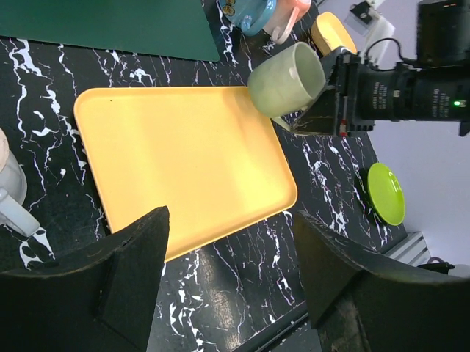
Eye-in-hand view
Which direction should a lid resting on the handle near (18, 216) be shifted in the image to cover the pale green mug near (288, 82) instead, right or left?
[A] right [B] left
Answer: [A]
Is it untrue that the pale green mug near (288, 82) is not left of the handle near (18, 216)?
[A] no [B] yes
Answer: [A]
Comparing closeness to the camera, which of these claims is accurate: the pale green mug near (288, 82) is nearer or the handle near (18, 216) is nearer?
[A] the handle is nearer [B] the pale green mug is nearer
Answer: [A]
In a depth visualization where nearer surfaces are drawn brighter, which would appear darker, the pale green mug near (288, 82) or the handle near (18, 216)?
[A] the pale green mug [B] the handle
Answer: [A]
